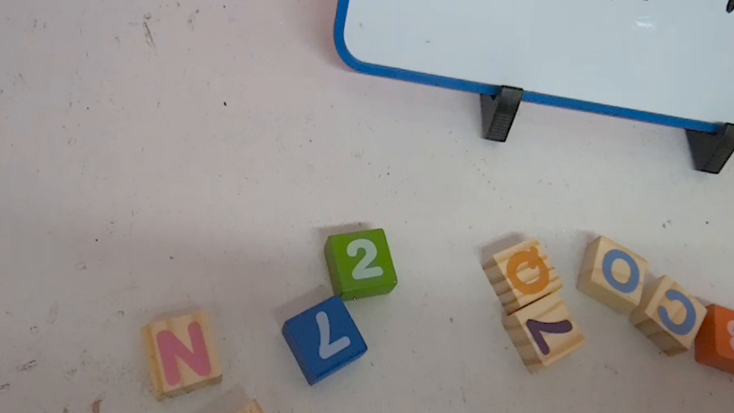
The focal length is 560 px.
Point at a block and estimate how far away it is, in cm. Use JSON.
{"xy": [326, 345], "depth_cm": 25.7}
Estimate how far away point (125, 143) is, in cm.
28.8
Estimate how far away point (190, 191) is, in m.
0.29
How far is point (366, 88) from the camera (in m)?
0.33
